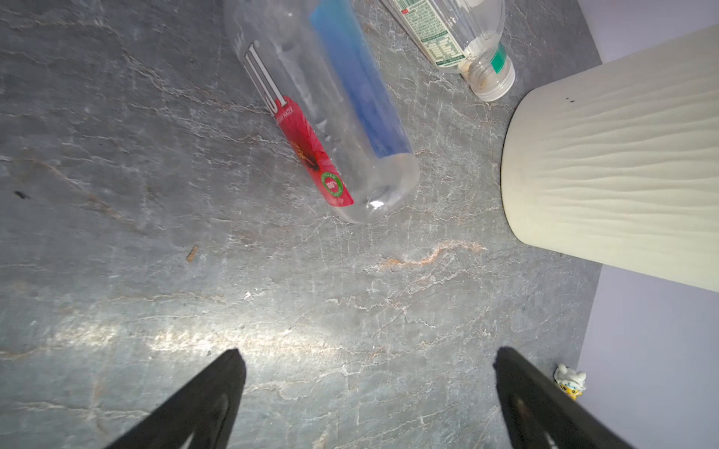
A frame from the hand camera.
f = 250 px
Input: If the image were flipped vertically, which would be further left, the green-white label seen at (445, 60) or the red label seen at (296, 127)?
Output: the red label
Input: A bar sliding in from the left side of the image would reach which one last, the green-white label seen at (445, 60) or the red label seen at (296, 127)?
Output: the green-white label
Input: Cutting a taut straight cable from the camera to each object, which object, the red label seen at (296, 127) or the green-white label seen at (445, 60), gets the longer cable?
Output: the green-white label
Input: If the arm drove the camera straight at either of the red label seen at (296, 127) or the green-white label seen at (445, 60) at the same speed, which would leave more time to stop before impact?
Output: the green-white label
